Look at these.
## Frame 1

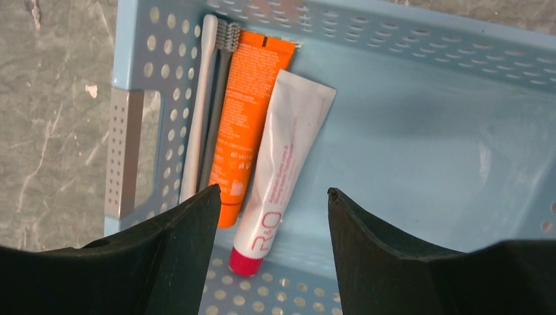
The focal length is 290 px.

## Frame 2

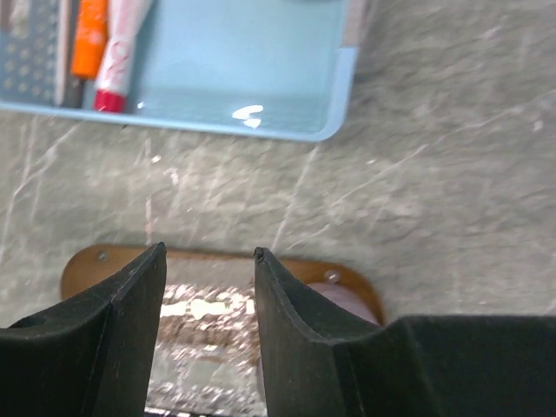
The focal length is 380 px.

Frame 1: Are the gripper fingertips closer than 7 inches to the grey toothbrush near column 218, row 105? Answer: yep
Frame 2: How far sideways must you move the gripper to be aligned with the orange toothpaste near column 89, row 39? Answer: 4.7 inches to the left
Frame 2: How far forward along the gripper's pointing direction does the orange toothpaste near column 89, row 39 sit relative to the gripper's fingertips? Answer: 10.5 inches
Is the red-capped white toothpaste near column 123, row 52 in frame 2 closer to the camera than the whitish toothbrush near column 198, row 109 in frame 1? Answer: nope
